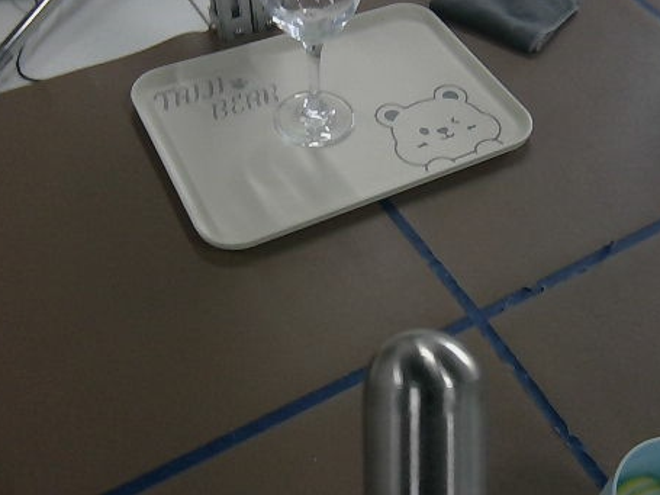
**Question:** What distance separates the spot at pixel (649, 314) from the camera? Answer in a sentence.
**Answer:** The spot at pixel (649, 314) lies at roughly 0.483m from the camera.

**Question:** Which one is less deep in the scene, the spot at pixel (116, 455) or the spot at pixel (110, 230)? Answer in a sentence.
**Answer:** Checking the spot at pixel (116, 455) against the spot at pixel (110, 230), the one with less depth is the spot at pixel (116, 455).

**Question:** the depth at the spot at pixel (164, 254)? Answer in a sentence.
**Answer:** The camera is separated from the spot at pixel (164, 254) by 0.516m.

**Question:** What depth would a depth sensor at the camera report for the spot at pixel (372, 48)? Answer in a sentence.
**Answer:** Measured from the camera, the spot at pixel (372, 48) is 0.663m away.

